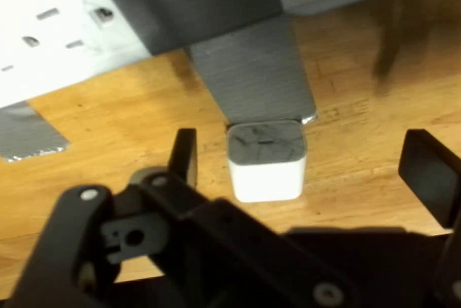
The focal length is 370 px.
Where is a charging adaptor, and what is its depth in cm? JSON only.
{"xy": [267, 165], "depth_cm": 19.0}
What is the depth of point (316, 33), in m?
0.160
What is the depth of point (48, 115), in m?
0.196
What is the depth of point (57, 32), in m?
0.122
